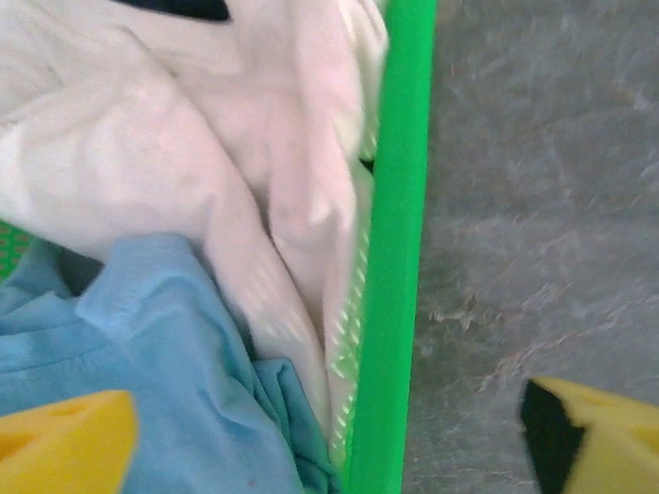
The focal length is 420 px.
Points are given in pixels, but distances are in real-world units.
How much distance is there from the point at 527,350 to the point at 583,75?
142mm

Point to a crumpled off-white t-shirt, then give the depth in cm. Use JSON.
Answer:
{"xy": [198, 150], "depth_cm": 16.3}

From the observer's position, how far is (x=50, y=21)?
0.20 metres

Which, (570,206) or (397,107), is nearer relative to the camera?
(397,107)

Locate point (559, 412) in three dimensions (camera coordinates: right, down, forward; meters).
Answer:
(0.044, 0.032, 0.080)

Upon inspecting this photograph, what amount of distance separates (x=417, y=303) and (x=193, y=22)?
184 millimetres

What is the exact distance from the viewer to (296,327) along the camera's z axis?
176 millimetres

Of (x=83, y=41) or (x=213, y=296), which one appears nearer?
(x=213, y=296)

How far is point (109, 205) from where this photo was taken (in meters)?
0.18

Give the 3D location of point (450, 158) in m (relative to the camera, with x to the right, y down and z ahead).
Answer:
(0.065, -0.048, 0.225)

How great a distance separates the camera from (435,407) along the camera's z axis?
8.63 inches

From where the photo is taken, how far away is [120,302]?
0.17 m

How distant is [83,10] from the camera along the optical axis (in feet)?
0.68

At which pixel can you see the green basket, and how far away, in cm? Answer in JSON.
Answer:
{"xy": [395, 254], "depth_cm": 13.8}

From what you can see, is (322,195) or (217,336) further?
(217,336)

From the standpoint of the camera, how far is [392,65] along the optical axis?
5.72 inches

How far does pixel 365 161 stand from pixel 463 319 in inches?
4.42

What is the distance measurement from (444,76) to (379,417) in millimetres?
181

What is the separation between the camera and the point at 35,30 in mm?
204
